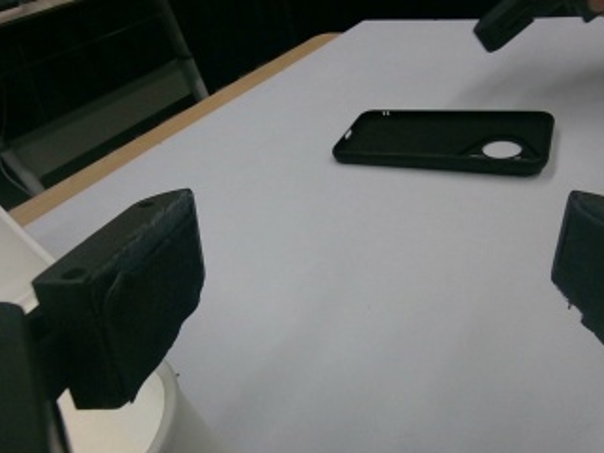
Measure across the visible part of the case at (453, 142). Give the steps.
Physical size ≈ 17.1 cm
Opposite edges: (338, 140), (550, 144)
Size in the image = √((550 − 338)² + (144 − 140)²) = 212 px
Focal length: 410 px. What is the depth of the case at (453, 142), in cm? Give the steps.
Depth = focal length × physical size ÷ size in the image = 410 × 17.1 ÷ 212 = 33.1 cm
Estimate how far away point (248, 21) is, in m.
2.328
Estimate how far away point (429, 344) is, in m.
0.201
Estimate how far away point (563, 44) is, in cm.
46.0
